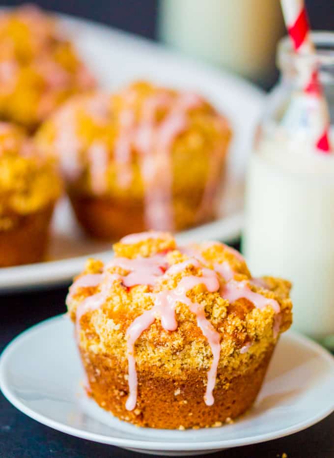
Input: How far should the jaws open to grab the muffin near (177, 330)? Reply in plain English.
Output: Measured across, the muffin near (177, 330) comes to 7.3 cm.
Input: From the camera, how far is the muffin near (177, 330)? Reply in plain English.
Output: The camera depth at the muffin near (177, 330) is 41.2 cm.
